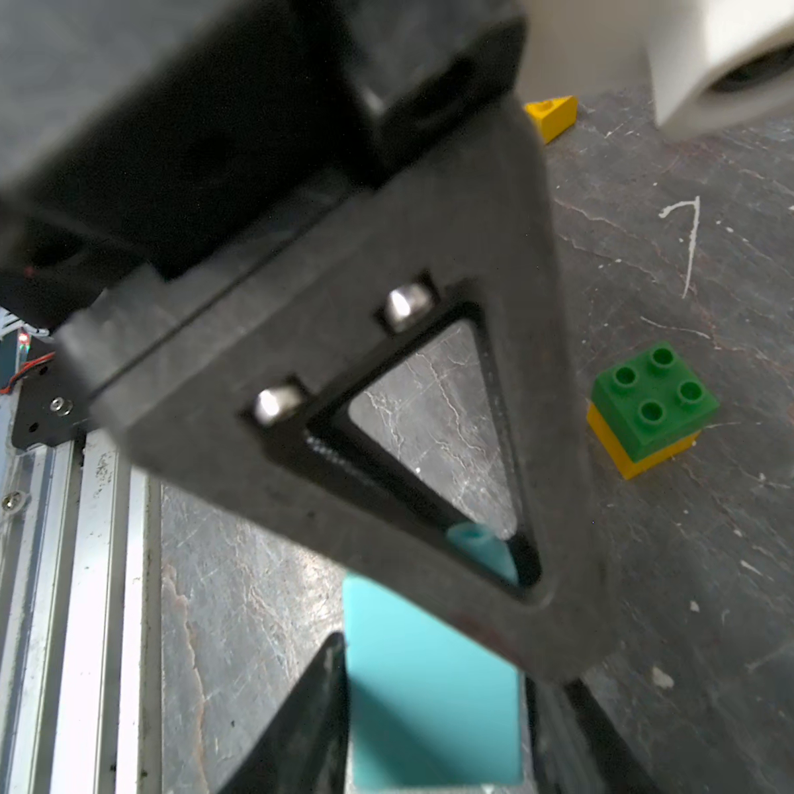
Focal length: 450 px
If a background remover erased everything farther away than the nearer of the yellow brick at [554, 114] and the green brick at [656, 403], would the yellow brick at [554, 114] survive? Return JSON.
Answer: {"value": "no"}
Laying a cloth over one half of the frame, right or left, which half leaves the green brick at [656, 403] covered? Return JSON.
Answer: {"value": "right"}
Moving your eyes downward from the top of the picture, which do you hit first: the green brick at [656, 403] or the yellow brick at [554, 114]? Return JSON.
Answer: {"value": "the yellow brick"}
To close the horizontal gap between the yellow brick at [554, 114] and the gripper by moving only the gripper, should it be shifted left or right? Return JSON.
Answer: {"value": "right"}
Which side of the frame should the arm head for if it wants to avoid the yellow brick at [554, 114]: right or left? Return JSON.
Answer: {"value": "left"}
